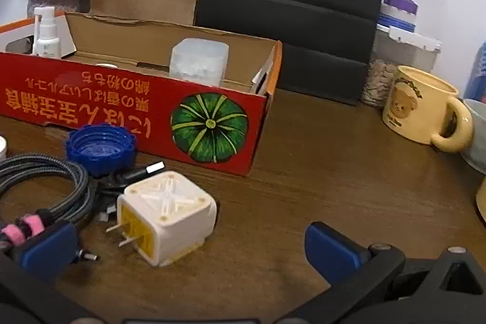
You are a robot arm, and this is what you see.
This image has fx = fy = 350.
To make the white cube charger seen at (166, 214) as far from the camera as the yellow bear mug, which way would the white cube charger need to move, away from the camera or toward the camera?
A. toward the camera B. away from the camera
B
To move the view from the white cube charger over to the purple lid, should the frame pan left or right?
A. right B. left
A
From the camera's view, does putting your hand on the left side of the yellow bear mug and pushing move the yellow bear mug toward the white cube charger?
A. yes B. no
B
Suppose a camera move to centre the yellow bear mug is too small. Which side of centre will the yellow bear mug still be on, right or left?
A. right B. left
A
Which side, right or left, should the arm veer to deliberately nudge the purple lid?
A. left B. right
B
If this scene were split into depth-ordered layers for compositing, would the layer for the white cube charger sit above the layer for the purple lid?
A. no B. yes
B
